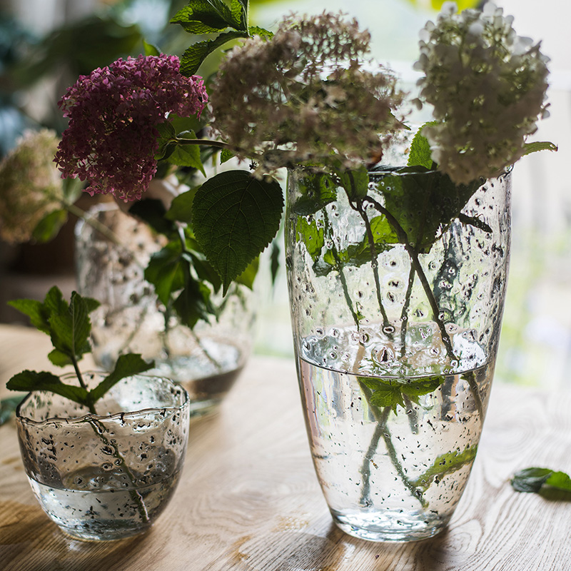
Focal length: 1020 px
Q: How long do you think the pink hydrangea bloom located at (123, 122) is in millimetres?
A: 101 mm
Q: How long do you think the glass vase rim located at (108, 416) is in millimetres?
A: 122 mm
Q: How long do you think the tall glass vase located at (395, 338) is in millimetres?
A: 246 mm
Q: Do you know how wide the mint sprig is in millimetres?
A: 92 mm
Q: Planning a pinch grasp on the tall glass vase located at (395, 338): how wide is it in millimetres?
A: 138 mm
